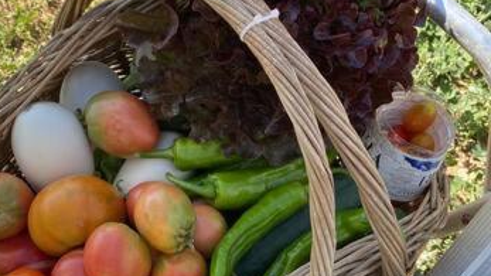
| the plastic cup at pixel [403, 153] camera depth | 1083 millimeters. |
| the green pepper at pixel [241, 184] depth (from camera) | 1113 millimeters. |
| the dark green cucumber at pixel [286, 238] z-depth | 1114 millimeters. |
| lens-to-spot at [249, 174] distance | 1120 millimeters. |
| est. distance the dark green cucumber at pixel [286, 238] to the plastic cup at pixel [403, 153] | 125 millimeters. |
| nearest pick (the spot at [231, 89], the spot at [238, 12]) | The spot at [238, 12]. |
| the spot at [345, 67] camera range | 1066 millimeters. |
